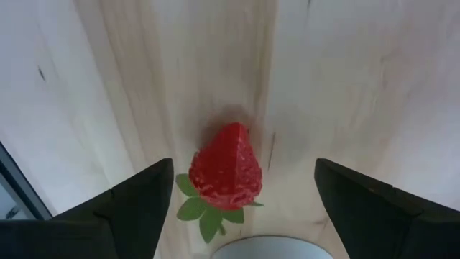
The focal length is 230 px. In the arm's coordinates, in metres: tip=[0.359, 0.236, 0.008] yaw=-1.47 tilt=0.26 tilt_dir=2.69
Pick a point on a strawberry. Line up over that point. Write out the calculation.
Strawberry: at (226, 167)
Where the gripper would land: (252, 168)
Error right in the image ≈ -0.011 m
Error up in the image ≈ 0.011 m
Image right, in the arm's axes = (cos(yaw), sin(yaw)) = (cos(-1.47), sin(-1.47)) = (0.101, -0.995)
Image up, in the arm's axes = (-sin(yaw), cos(yaw)) = (0.995, 0.101)
Move = error right · image right + error up · image up = -0.011 · (0.101, -0.995) + 0.011 · (0.995, 0.101) = (0.010, 0.012) m
Target = tip + move = (0.359, 0.236) + (0.010, 0.012) = (0.369, 0.248) m
Distance to move = √(0.010² + 0.012²) = 0.016 m
Lined up to begin with (within 0.02 m)? 0.016 < 0.02, so yes
